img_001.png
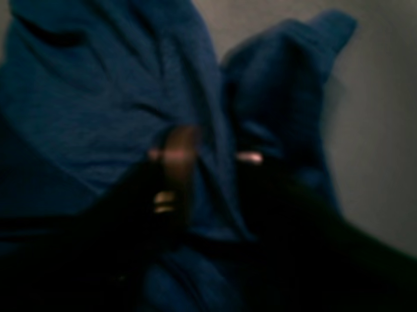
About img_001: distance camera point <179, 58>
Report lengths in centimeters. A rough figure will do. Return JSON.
{"estimate_cm": 11}
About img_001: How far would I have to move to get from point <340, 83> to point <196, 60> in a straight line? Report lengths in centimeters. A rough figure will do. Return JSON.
{"estimate_cm": 6}
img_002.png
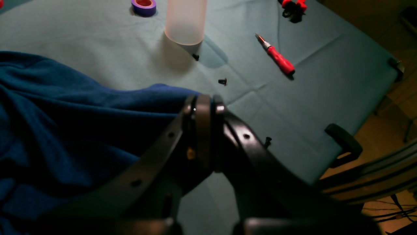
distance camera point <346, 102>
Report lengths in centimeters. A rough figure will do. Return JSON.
{"estimate_cm": 38}
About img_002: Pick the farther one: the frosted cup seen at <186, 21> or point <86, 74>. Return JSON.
{"estimate": "frosted cup seen at <186, 21>"}
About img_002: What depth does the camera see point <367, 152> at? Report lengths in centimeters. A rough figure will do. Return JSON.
{"estimate_cm": 113}
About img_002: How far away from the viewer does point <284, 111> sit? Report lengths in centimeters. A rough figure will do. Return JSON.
{"estimate_cm": 32}
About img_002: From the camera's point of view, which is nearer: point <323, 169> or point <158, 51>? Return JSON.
{"estimate": "point <323, 169>"}
